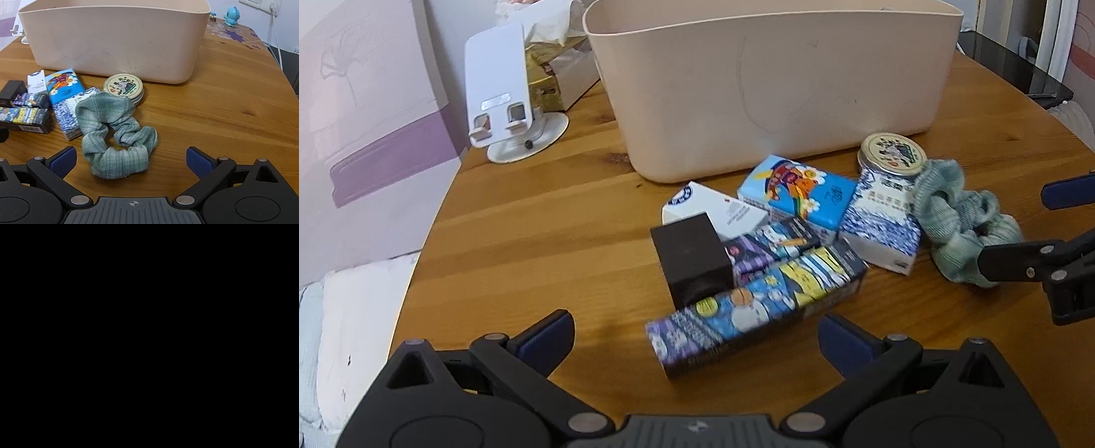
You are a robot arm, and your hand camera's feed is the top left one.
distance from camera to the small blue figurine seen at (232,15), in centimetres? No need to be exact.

It's roughly 46 cm from the lens.

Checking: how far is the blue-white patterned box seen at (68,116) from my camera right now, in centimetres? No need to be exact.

The camera is 19 cm from the blue-white patterned box seen at (68,116).

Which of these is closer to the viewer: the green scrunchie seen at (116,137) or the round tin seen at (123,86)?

It looks like the green scrunchie is nearer.

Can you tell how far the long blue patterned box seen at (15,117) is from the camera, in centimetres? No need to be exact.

Maybe 19 cm.

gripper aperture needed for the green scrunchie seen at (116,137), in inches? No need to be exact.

3 in wide.

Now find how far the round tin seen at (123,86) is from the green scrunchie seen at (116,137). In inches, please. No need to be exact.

Close to 3 in.

